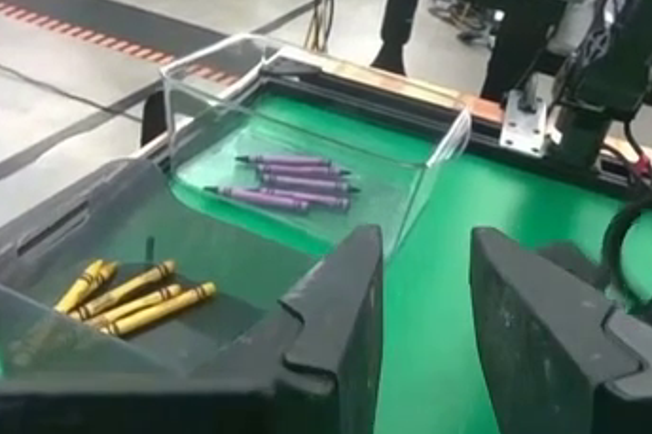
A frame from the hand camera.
which direction should the robot hand go, and how much, to face the gold crayon seen at (108, 300) straight on
Tell me briefly. Move 18 centimetres left and 17 centimetres down.
Along the approach direction, how far must the gripper still advance to reach the gold crayon seen at (108, 300)? Tell me briefly. About 24 centimetres, forward only.
I need the distance from the fingertips to the purple crayon seen at (256, 198). Tell me briefly. Something like 43 centimetres.
